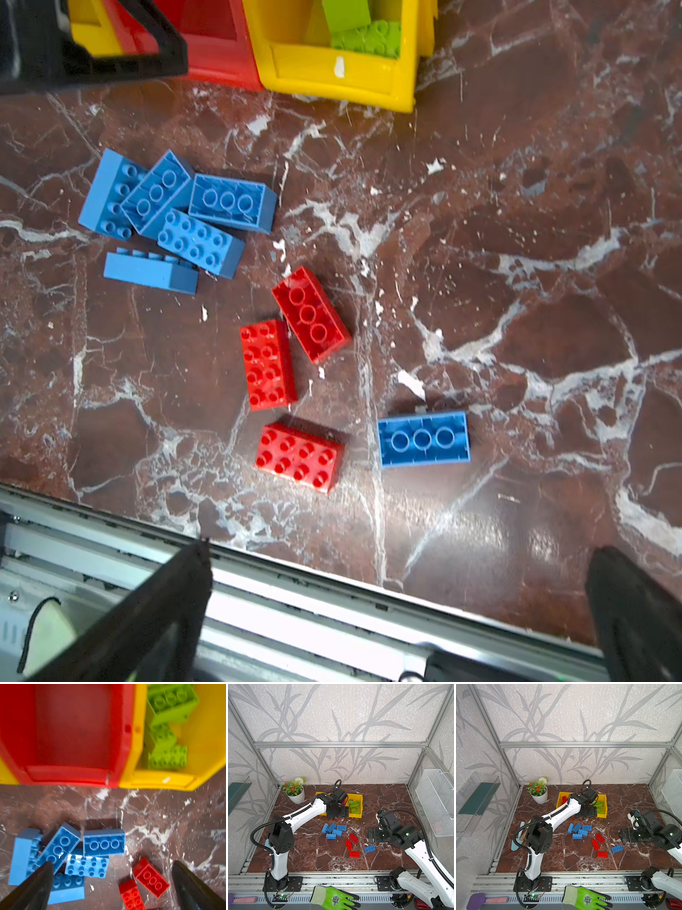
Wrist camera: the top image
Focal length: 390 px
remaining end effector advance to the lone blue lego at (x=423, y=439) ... 15.7 centimeters
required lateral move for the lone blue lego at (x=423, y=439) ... right
